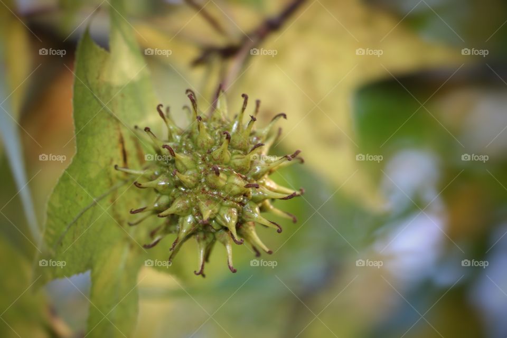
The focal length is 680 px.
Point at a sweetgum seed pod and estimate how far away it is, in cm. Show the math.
Location: (213, 180)
Edge pixels: (170, 260), (259, 101)
Size in the image = sqrt((259 - 170)^2 + (260 - 101)^2) = 182 px
True size ≈ 3.5 cm
Depth = focal length * true size / size in the image = 680 * 3.5 / 182 = 13.1 cm
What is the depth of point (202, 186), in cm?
12.9
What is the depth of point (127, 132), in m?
0.14
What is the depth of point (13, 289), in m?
0.16
